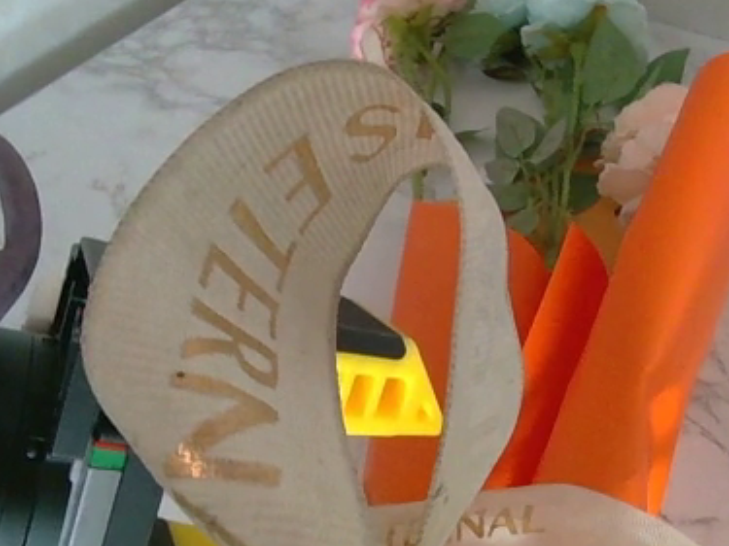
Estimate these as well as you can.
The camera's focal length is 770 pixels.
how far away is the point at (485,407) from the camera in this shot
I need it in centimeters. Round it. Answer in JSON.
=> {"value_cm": 11}
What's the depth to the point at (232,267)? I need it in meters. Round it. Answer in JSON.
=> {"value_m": 0.07}
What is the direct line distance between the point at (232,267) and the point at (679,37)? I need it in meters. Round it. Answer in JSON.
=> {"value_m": 0.51}
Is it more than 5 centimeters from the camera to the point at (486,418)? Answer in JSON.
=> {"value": true}
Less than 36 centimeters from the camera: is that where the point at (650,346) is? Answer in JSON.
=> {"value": true}
